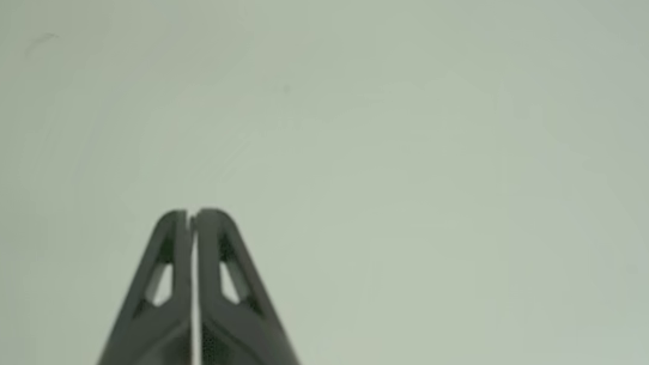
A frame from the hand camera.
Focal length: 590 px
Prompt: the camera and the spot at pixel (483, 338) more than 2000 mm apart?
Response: No

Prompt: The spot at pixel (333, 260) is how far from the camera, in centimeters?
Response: 72.8 cm

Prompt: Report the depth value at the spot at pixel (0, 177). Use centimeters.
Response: 58.1 cm

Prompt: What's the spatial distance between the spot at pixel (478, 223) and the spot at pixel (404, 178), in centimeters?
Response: 11.2 cm

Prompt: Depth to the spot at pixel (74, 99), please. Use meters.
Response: 0.557 m

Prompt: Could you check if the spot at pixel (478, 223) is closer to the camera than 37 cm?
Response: No

